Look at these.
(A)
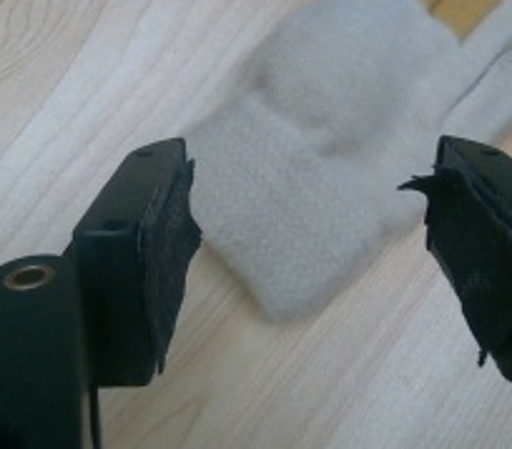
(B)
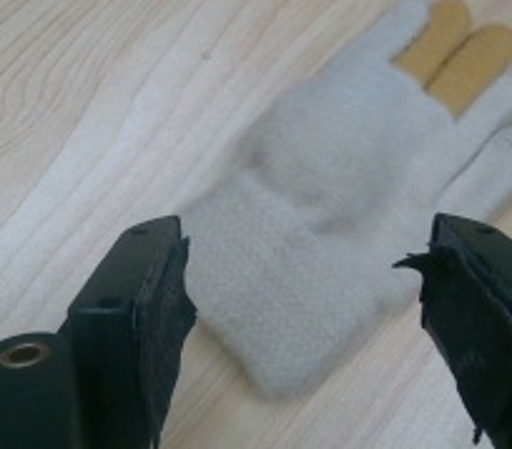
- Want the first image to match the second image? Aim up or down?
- up
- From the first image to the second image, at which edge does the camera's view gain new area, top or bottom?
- top
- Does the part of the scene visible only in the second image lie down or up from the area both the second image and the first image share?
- up
